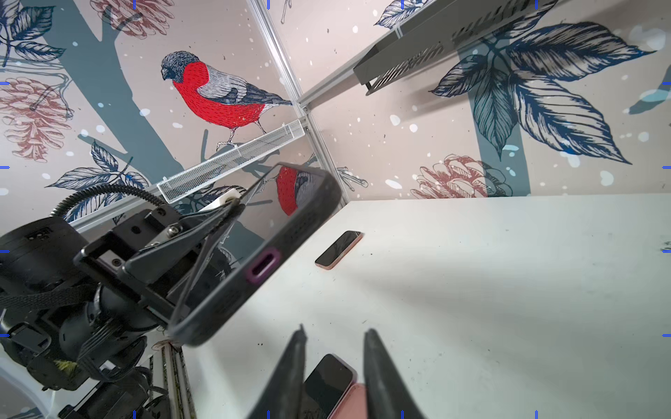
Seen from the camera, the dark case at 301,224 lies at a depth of 7.6 centimeters.
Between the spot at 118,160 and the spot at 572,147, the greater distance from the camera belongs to the spot at 118,160.
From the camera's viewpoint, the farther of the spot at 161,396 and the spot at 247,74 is the spot at 247,74.
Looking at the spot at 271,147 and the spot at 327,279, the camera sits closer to the spot at 327,279.
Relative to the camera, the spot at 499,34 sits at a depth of 45.1 centimeters.
